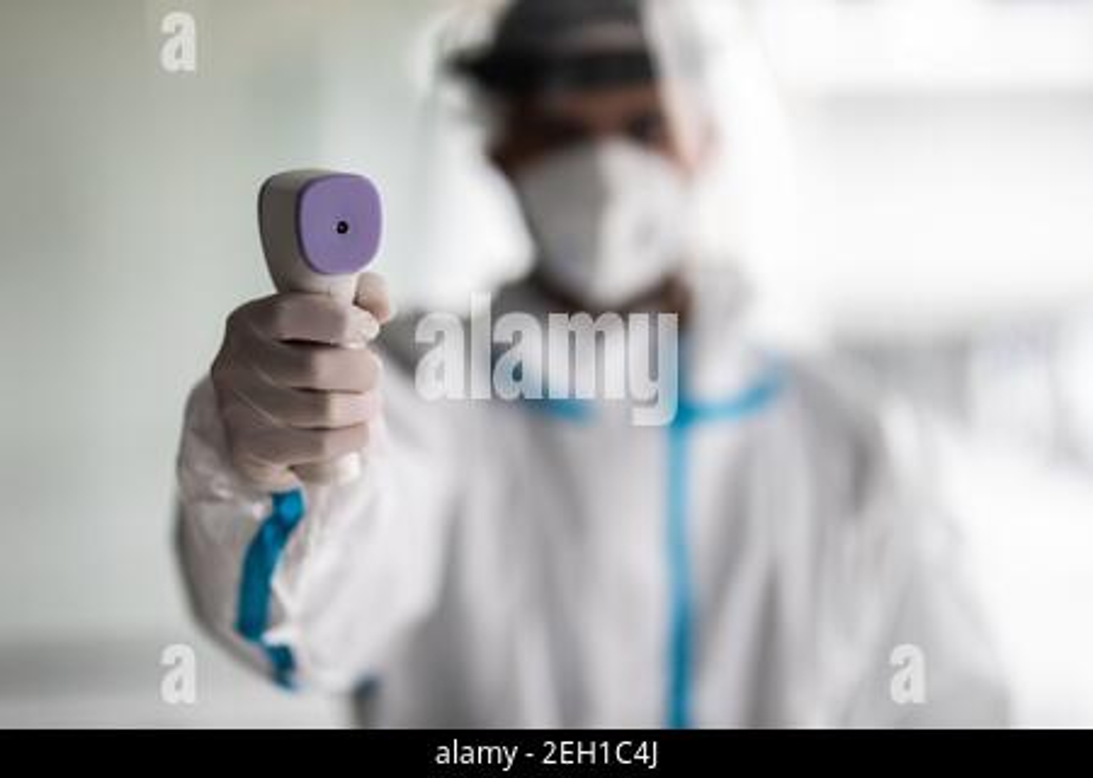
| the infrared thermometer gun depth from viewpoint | 0.9 m. |
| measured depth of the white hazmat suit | 1.4 m. |
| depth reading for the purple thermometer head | 0.9 m. |
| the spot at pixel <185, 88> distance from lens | 1.1 m. |
